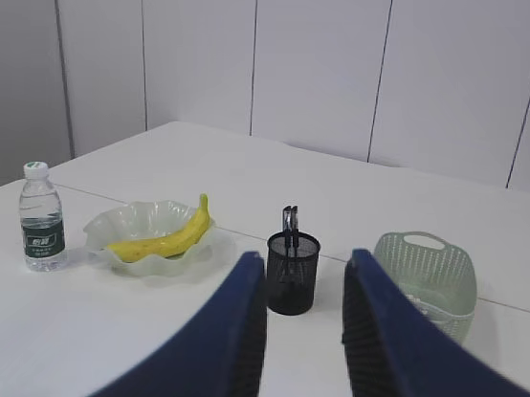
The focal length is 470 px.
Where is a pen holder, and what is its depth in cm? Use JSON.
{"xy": [292, 275], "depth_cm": 70.4}
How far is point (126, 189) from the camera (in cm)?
109.7
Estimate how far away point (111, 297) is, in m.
0.730
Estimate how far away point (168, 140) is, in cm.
145.6
